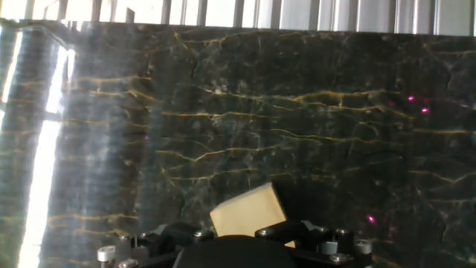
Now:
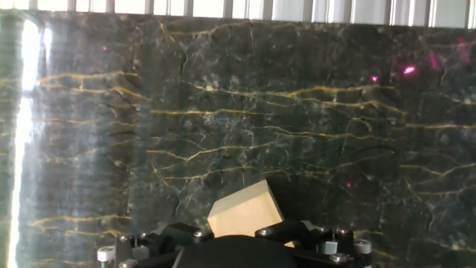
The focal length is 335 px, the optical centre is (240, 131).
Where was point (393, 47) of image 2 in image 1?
[398, 54]
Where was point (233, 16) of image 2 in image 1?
[243, 26]
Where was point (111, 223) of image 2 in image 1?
[117, 223]
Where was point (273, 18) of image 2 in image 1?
[280, 27]
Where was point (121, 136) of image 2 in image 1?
[133, 136]
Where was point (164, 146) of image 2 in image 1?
[173, 146]
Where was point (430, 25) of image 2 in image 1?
[434, 33]
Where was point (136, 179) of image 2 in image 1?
[144, 178]
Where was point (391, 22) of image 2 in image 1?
[395, 31]
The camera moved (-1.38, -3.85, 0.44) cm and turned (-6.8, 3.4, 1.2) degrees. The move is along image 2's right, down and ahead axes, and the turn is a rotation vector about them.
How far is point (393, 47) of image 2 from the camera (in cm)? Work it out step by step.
Match in image 1: (398, 54)
Lens distortion: small
Without the rotation = (398, 54) rotated by (6.8, -3.4, -1.2) degrees = (377, 10)
Disparity in y = 10 - 47 = -37 px
Pixels from centre = 10 - 131 = -121 px
Depth = (focal length * move down - pixels from centre * move ahead) / disparity = (335 * (-3.85) - (-121) * 0.44) / (-37) = (-1289.75 - (-53.24)) / (-37) = -1236.51 / (-37) = 33.4 cm
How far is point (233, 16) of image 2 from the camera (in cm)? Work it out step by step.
Match in image 1: (243, 26)
Lens distortion: small
Without the rotation = (243, 26) rotated by (6.8, -3.4, -1.2) degrees = (220, -20)
Disparity in y = -20 - 16 = -36 px
Pixels from centre = -20 - 131 = -151 px
Depth = (focal length * move down - pixels from centre * move ahead) / disparity = (335 * (-3.85) - (-151) * 0.44) / (-36) = (-1289.75 - (-66.44)) / (-36) = -1223.31 / (-36) = 34.0 cm
